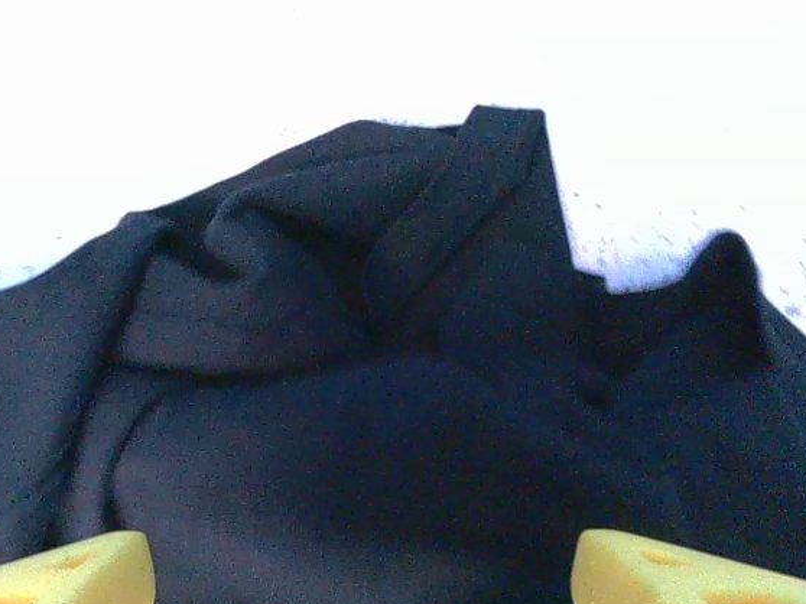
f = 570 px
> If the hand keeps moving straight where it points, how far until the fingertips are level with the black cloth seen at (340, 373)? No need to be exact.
5 centimeters
